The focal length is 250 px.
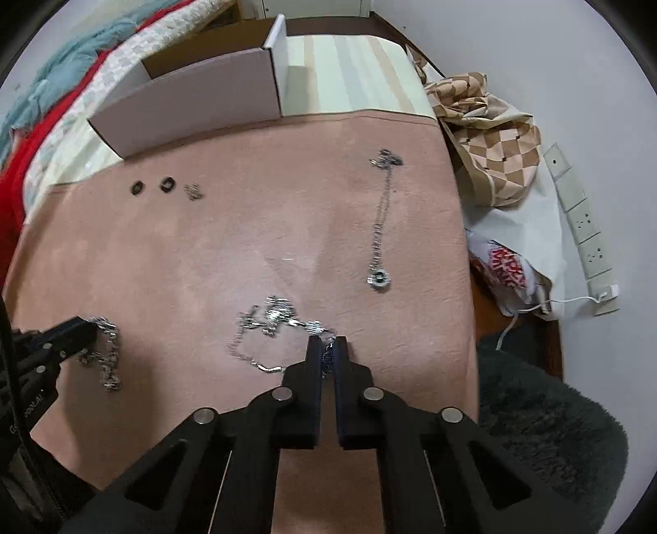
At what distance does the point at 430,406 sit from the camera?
0.120 meters

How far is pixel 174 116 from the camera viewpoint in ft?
0.497

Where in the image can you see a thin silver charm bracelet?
(271, 318)

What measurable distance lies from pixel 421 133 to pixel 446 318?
0.150 meters

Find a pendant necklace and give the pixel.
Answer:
(380, 230)

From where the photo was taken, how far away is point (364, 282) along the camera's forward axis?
0.140 meters

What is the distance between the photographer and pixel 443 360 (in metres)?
0.127

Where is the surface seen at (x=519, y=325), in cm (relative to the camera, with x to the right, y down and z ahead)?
(50.0, 12.2, 50.7)

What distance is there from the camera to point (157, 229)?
0.152m

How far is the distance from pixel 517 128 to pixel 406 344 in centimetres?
65.9

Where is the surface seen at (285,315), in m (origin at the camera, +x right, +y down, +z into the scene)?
(-0.022, 0.020, 0.135)

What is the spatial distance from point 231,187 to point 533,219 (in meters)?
0.625

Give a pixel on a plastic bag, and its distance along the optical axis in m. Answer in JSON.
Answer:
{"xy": [509, 271], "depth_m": 0.424}

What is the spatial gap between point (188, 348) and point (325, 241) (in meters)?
0.104

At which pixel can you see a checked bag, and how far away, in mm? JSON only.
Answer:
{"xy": [493, 152], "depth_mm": 468}

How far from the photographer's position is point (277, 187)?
15.9cm

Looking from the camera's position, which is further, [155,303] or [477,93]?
[477,93]

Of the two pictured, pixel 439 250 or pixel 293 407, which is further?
pixel 439 250

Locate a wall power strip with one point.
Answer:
(583, 230)

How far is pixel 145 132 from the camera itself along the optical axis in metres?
0.156

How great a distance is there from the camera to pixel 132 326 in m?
0.132

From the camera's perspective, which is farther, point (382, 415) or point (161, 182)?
point (161, 182)
